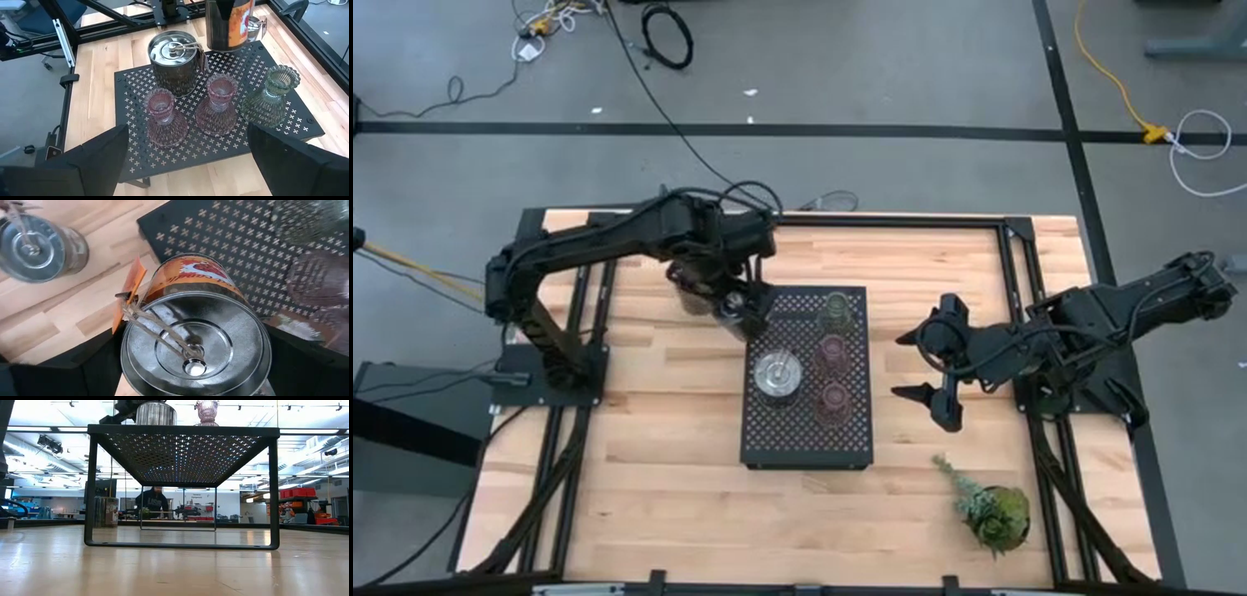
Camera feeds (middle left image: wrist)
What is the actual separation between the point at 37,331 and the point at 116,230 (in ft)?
0.732

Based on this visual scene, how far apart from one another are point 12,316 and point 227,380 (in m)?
0.359

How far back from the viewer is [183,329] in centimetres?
8.5

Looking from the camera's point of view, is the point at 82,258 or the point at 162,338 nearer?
the point at 162,338

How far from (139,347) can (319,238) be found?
232 millimetres

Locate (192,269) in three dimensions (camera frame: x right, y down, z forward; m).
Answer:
(0.010, -0.018, 0.106)

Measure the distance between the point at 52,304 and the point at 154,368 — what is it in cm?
28.6

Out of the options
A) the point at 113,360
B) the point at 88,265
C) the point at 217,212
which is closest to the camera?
the point at 113,360

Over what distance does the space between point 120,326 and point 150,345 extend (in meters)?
0.019

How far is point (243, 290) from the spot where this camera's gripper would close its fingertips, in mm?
118

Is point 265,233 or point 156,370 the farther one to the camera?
point 265,233

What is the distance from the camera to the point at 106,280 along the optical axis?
0.996 feet

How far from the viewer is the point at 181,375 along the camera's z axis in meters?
0.096

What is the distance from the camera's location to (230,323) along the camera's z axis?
0.279 ft

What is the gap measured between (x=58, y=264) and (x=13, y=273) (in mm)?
49

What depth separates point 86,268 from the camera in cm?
29.3

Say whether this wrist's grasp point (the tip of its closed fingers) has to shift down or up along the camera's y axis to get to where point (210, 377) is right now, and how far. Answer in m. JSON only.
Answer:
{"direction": "down", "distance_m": 0.024}

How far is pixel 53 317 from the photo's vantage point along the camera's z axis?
30.4 cm

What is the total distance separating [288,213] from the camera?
0.586 ft

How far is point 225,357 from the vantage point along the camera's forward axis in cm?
9.2

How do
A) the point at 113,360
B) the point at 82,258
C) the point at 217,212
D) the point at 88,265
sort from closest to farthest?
the point at 113,360
the point at 217,212
the point at 82,258
the point at 88,265

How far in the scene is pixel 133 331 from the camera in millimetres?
87

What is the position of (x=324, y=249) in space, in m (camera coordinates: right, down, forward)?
(0.176, -0.060, 0.206)

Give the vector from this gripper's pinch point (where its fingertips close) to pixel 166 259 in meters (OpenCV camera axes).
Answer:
(-0.020, -0.060, 0.068)

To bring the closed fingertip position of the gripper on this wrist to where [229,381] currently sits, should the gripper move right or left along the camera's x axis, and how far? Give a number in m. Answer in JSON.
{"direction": "right", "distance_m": 0.020}

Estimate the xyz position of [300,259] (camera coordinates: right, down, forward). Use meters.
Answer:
(0.143, -0.047, 0.201)

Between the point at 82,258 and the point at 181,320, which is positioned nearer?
the point at 181,320
